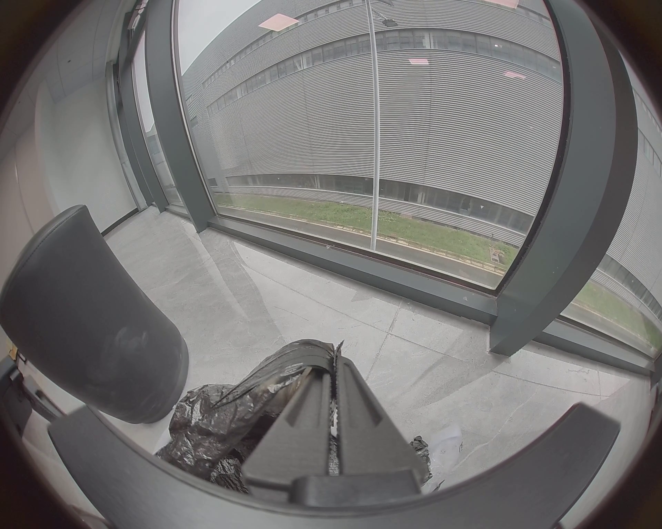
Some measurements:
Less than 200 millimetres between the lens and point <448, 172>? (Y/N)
N
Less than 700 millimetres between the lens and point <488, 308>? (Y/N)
Y
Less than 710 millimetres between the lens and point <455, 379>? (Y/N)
Y
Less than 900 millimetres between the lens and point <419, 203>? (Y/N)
Y
